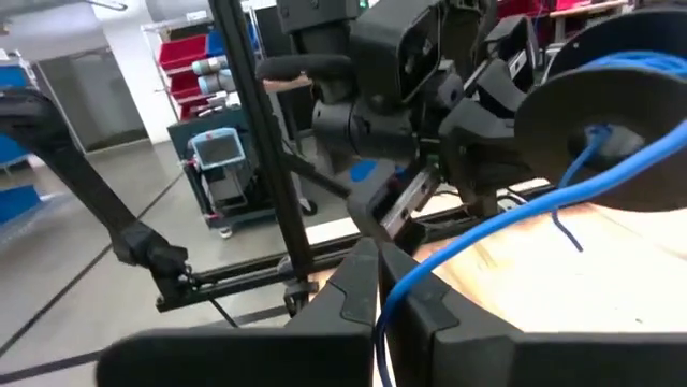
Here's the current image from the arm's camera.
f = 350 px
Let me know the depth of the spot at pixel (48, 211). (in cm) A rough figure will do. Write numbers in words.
four hundred thirty-nine centimetres

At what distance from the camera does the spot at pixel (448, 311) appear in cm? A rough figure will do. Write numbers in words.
six centimetres

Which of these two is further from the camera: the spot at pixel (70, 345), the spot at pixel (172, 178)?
the spot at pixel (172, 178)

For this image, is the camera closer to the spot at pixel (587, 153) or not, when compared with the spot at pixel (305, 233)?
yes

